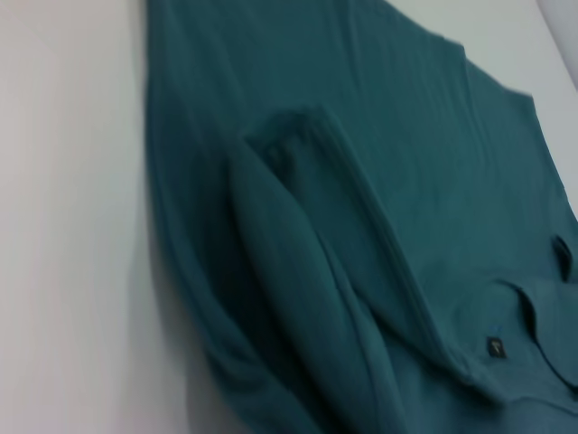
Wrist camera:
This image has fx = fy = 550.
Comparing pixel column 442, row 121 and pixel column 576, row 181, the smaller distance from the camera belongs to pixel column 442, row 121.
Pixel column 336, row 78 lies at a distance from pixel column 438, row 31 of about 24 cm.
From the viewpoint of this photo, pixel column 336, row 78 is 40 cm away.
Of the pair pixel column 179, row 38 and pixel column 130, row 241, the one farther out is pixel column 179, row 38.
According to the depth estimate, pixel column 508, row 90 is 63 cm from the camera.
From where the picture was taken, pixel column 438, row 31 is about 58 cm away.
